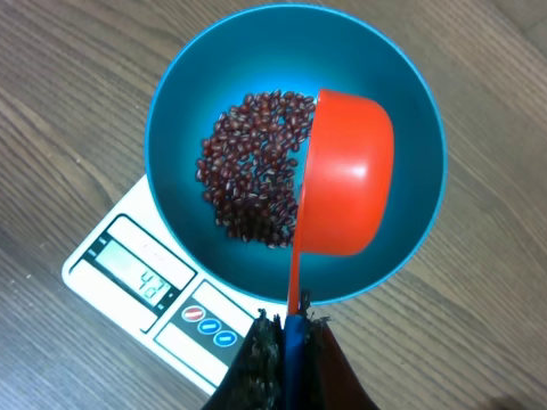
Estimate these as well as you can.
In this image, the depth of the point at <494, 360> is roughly 31.1 cm.
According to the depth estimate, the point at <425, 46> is 33.1 cm from the camera.
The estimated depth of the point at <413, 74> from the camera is 21.0 cm.
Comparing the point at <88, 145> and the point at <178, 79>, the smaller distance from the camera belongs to the point at <178, 79>.
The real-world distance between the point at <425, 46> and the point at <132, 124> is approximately 26.6 cm.
